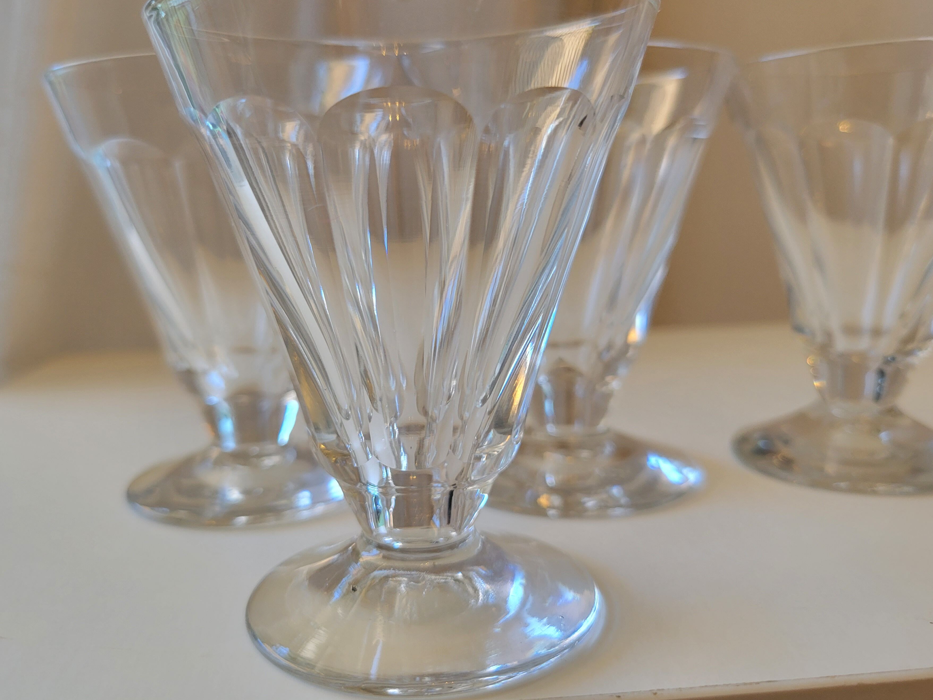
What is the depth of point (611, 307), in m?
0.158
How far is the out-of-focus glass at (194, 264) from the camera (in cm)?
19.7
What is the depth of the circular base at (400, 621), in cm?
14.5
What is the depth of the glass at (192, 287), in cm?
19.7
